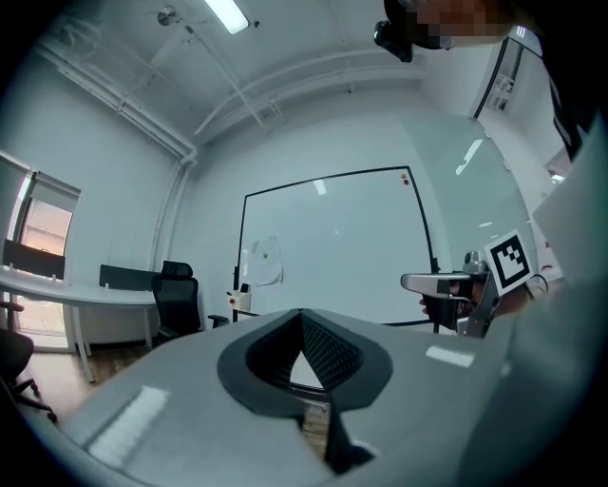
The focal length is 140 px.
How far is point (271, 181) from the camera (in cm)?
148.3
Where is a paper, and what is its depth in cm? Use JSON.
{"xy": [267, 266], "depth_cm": 89.3}
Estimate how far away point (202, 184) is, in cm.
200.8
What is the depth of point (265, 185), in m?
1.493
